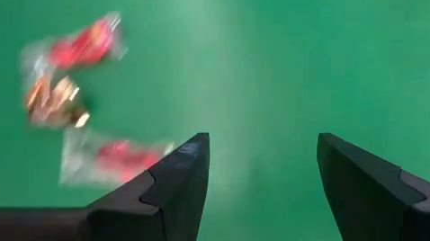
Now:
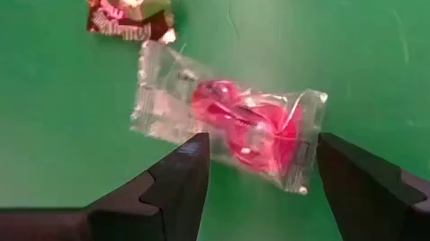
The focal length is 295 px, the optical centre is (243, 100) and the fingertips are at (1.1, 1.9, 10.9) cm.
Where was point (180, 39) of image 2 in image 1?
[89, 122]
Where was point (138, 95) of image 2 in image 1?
[65, 162]
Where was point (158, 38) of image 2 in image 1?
[75, 124]
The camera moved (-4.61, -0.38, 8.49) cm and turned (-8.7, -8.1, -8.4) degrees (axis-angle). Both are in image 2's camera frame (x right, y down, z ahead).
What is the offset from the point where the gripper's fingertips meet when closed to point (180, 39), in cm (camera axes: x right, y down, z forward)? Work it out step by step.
In image 1: (89, 122)
Lens distortion: small
Corrected for the turn = (89, 122) rotated by (8.7, 8.1, 8.4) degrees = (140, 59)
Disparity in x = 140 − 180 = -40 px
Pixels from centre = 140 − 243 = -103 px
Depth = (focal length × move right − pixels from centre × move ahead) ÷ disparity = (295 × (-4.61) − (-103) × 8.49) ÷ (-40) = (-1359.95 − (-874.47)) ÷ (-40) = -485.48 ÷ (-40) = 12.1 cm
Right of the camera = (x − centre x) × depth ÷ focal length = (180 − 243) × 12.1 ÷ 295 = -2.6 cm
Down from the camera = (y − centre y) × depth ÷ focal length = (39 − 100) × 12.1 ÷ 295 = -2.5 cm
From the fingertips = (right, down, depth) − fingertips = (-2.6, -2.5, 12.1) − (1.1, 1.9, 10.9) = (-3.7, -4.4, 1.2) cm
Between the fingers? no
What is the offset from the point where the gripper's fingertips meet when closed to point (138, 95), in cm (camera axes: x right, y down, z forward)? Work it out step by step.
In image 1: (65, 162)
Lens distortion: small, but the shift is too small to rely on once the turn is undone
Depth by eye ≈ 12.4 cm
Right of the camera = (x − centre x) × depth ÷ focal length = (138 − 243) × 12.4 ÷ 295 = -4.4 cm
Down from the camera = (y − centre y) × depth ÷ focal length = (95 − 100) × 12.4 ÷ 295 = -0.2 cm
From the fingertips = (right, down, depth) − fingertips = (-4.4, -0.2, 12.4) − (1.1, 1.9, 10.9) = (-5.5, -2.1, 1.5) cm
Between the fingers? no
